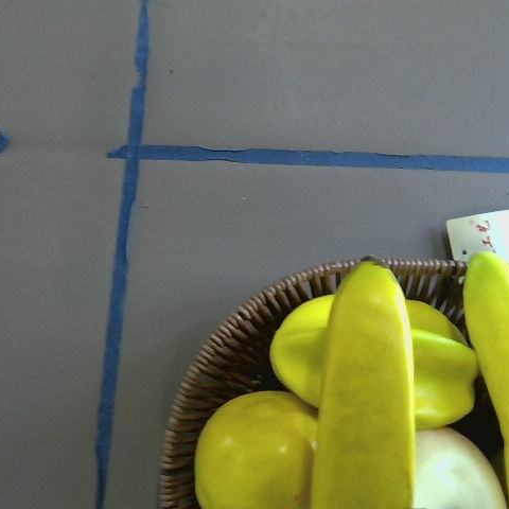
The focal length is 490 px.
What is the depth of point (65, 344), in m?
0.316
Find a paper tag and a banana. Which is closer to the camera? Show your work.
Paper tag: at (504, 232), depth ≈ 29.8 cm
Banana: at (365, 461), depth ≈ 18.9 cm
Compare the depths: 18.9 < 29.8
Closer to the camera: banana
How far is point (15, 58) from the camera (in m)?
0.345
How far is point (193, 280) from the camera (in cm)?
31.6
